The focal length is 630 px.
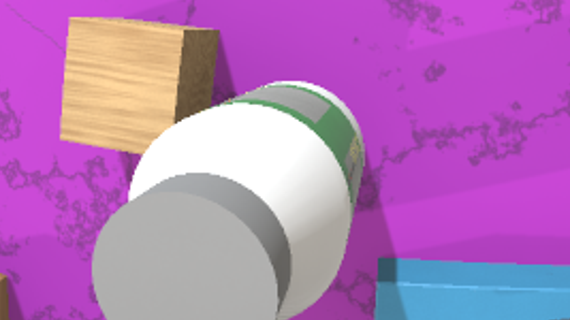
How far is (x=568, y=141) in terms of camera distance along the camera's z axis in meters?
0.18

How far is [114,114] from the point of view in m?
0.17

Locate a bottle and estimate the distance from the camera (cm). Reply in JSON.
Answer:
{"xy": [231, 227], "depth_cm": 9.0}

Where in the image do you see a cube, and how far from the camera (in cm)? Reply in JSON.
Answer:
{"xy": [133, 80], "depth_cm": 16.5}

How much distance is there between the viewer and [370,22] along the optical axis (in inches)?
7.29

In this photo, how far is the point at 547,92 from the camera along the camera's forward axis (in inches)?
7.08

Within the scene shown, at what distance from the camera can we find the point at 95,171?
210 mm

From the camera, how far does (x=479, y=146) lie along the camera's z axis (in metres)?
0.19

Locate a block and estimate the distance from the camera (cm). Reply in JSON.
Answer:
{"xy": [483, 308], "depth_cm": 17.5}

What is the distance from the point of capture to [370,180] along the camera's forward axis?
0.20m
